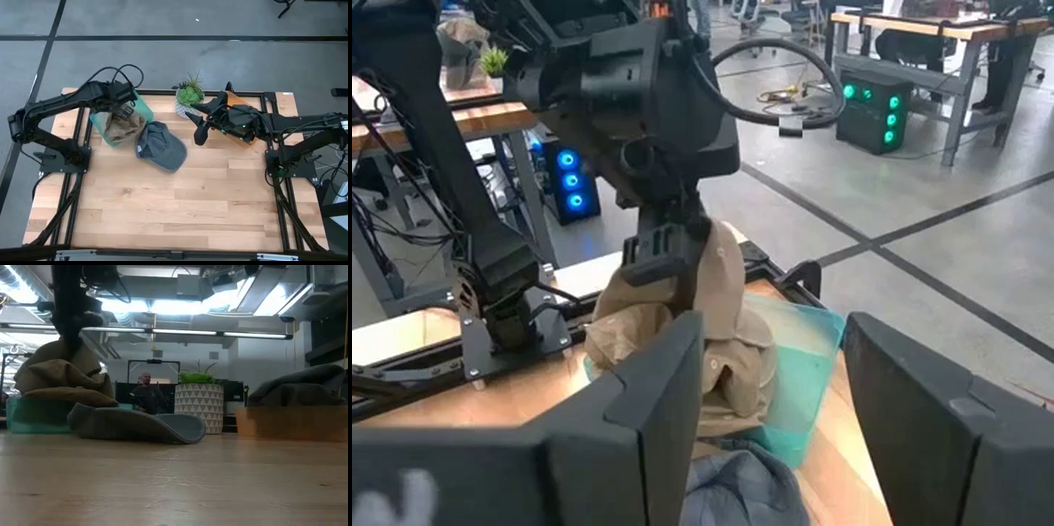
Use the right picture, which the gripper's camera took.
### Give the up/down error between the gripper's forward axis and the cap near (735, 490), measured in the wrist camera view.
Down 29.0 centimetres

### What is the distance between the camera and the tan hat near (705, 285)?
40.3 centimetres

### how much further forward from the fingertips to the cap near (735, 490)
23.4 centimetres

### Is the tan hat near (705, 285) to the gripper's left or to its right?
Left

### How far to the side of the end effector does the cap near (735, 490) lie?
Left 0.7 centimetres

